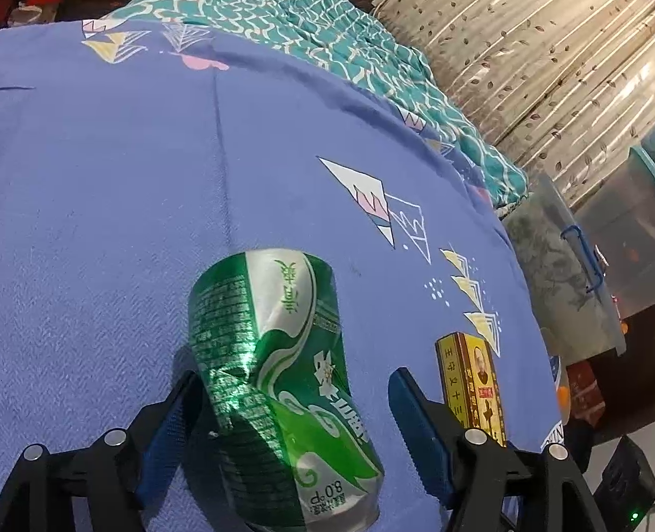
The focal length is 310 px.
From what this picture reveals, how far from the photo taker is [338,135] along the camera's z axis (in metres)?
0.367

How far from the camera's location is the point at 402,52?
1314 millimetres

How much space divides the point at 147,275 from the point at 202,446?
0.085 meters

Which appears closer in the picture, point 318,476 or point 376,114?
point 318,476

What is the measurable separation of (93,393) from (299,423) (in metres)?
0.088

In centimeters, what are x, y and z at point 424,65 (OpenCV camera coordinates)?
(50.9, -102.5, 128.9)

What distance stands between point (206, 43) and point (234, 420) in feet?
1.500

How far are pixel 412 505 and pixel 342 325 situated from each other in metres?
0.130

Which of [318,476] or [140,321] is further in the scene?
[140,321]

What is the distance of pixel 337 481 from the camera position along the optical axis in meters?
0.074

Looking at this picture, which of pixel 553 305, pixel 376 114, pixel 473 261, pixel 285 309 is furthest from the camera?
pixel 553 305

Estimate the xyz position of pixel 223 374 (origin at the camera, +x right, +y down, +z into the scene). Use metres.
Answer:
(-0.031, 0.033, 0.086)

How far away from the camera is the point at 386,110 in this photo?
561 mm

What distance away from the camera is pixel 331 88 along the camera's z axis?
1.420 ft

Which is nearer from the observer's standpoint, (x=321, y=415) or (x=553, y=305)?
(x=321, y=415)

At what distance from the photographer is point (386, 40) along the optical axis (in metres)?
1.361

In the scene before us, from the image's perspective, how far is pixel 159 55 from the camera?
26.2cm

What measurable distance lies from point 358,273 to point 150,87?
0.254 meters

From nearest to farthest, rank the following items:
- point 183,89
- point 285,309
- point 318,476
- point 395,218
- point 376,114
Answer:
point 318,476
point 285,309
point 183,89
point 395,218
point 376,114

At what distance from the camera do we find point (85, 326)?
0.103 metres

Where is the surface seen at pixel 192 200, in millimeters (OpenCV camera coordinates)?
(-82, -42, 175)

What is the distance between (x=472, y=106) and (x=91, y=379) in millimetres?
1812

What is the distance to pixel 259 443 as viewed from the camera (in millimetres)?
76
